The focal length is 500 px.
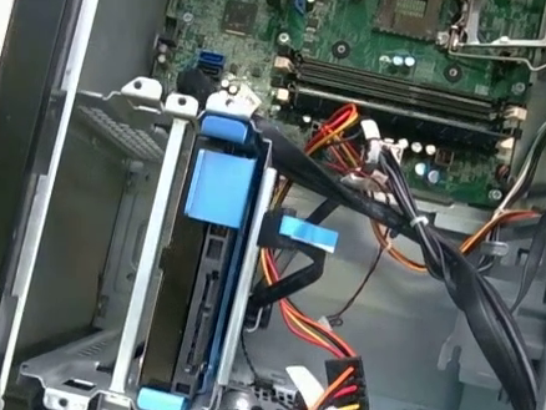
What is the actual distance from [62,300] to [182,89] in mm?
143

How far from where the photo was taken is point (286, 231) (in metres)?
0.167

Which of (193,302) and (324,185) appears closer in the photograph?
(193,302)

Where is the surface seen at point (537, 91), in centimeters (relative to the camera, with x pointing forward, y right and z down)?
(35.0, 17.9, -7.6)

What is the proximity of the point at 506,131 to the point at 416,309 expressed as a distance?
12.8 centimetres

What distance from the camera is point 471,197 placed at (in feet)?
1.091

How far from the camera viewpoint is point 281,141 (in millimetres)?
259

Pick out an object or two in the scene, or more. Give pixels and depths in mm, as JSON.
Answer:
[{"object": "blue plug", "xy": [306, 234], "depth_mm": 175}, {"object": "disk", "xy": [205, 295], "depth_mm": 188}, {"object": "grey cage", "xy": [85, 300], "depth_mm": 295}]

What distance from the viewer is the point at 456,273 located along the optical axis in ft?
0.832

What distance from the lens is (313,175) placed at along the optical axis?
0.266 m

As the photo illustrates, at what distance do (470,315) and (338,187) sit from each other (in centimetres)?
9.3

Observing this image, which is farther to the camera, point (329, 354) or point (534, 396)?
point (329, 354)

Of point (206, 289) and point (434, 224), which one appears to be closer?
point (206, 289)

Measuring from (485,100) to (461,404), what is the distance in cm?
19.7

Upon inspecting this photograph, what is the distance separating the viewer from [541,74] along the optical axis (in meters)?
0.345

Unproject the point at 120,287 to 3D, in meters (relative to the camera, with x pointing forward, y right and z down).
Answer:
(0.335, -0.106, 0.057)

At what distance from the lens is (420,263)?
1.101 feet

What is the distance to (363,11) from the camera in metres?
0.344
